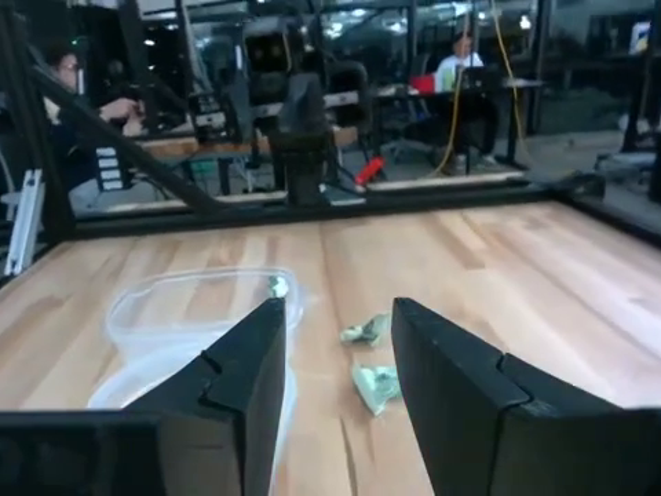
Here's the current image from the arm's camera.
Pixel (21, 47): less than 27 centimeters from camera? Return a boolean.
false
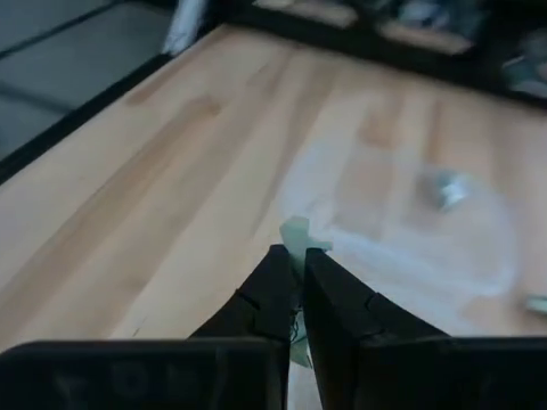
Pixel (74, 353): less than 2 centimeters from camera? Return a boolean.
false
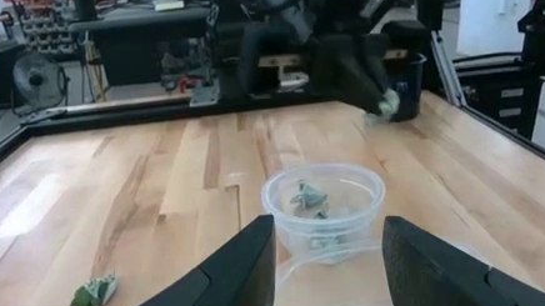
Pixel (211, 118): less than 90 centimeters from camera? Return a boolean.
true
